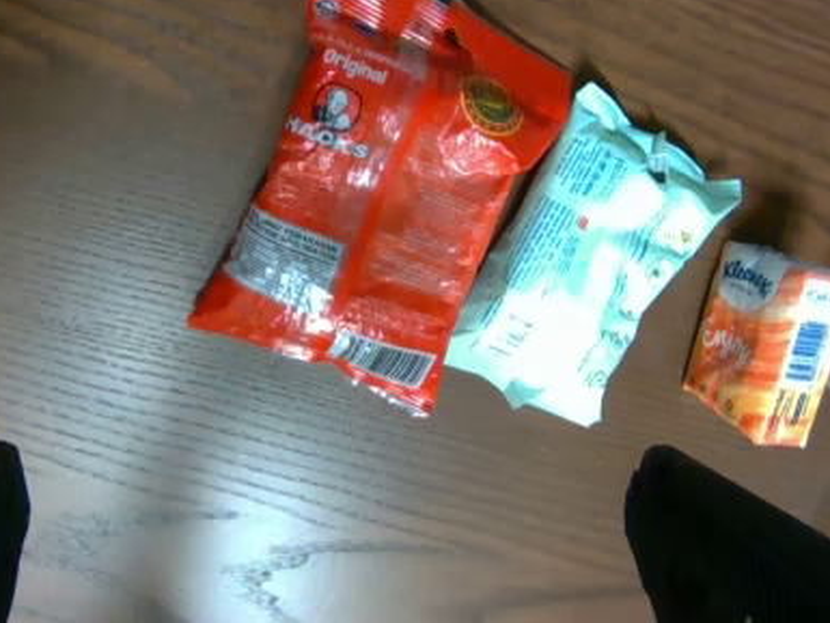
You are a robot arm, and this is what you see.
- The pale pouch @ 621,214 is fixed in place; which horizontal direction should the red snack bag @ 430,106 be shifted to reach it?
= right
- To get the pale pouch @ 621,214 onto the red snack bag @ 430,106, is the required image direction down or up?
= up
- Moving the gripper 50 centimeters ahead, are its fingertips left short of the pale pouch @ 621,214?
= no
